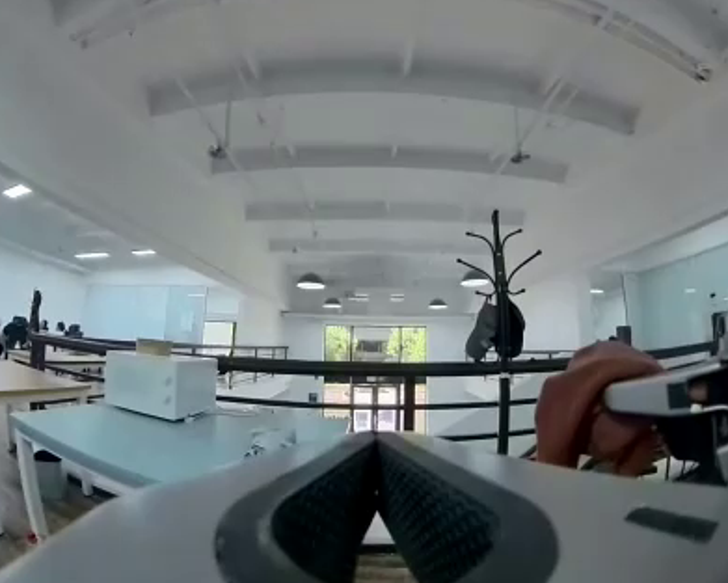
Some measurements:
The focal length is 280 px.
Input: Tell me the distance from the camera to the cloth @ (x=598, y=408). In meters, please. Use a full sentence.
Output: Measured from the camera, the cloth @ (x=598, y=408) is 0.2 meters away.
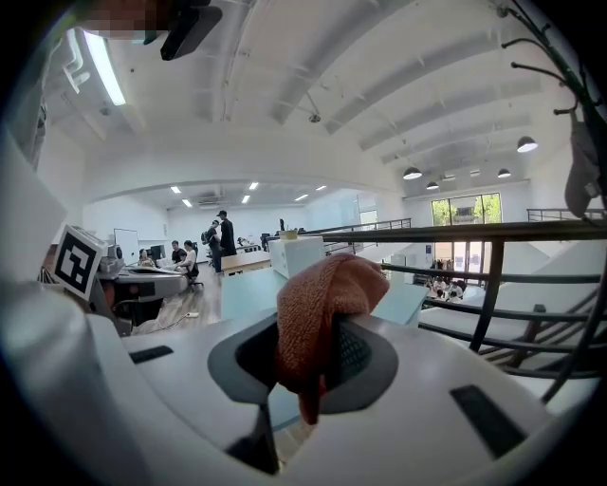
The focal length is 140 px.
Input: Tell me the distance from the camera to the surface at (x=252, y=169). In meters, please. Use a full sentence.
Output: Measured from the camera, the surface at (x=252, y=169) is 2.6 meters away.
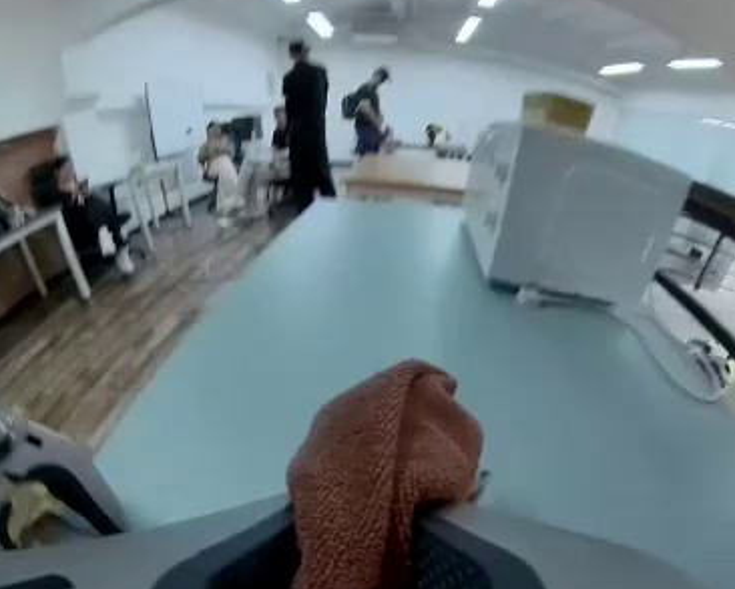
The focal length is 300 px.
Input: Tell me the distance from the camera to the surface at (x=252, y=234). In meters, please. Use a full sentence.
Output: Measured from the camera, the surface at (x=252, y=234) is 3.0 meters away.
